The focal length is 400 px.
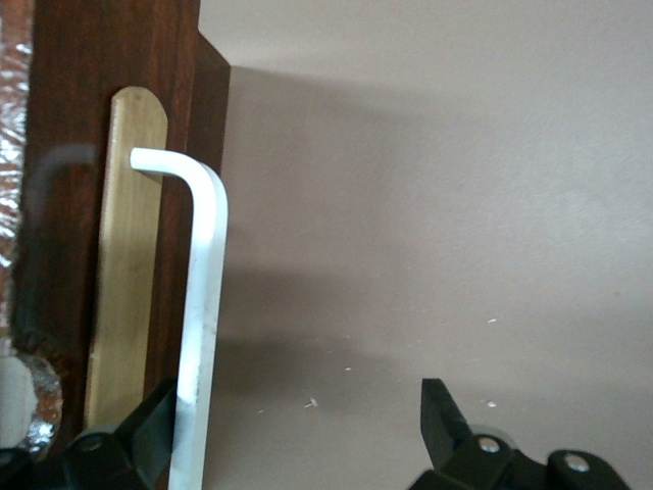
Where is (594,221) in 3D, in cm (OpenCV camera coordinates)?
(16.8, -1.8, 24.8)

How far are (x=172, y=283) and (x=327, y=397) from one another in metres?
0.155

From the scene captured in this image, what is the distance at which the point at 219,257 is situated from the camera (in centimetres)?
13.5

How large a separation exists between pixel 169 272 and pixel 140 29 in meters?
0.095

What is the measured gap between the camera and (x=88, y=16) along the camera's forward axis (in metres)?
0.121

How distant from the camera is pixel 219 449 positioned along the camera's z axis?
11.60 inches

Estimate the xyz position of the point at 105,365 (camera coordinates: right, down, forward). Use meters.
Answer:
(-0.076, 0.039, 0.133)

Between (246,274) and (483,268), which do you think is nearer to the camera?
(483,268)

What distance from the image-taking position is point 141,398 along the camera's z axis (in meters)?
0.152

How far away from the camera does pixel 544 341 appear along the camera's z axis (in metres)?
0.254

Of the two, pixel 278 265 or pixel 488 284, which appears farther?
pixel 278 265

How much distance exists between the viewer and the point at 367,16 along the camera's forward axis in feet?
0.885

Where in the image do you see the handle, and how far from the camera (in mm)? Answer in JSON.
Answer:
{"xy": [204, 296], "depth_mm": 132}

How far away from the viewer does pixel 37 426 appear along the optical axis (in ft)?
0.386

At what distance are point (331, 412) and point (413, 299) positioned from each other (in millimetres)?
100

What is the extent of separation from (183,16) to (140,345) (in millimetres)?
141

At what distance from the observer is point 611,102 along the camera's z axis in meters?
0.245
